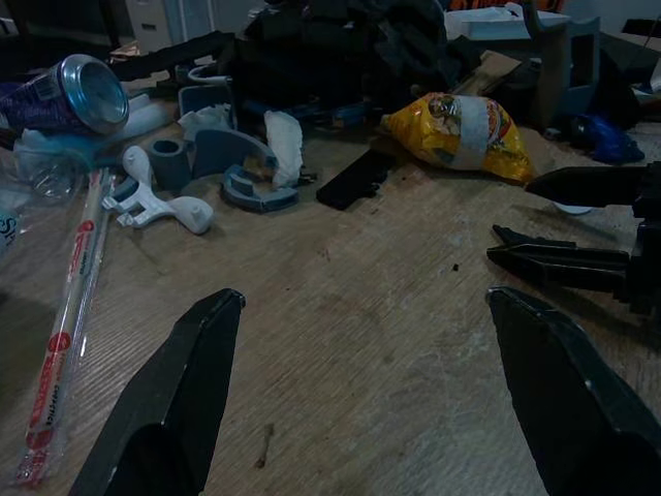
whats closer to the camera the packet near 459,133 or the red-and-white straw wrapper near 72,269 The red-and-white straw wrapper.
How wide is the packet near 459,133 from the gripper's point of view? 6.0 cm.
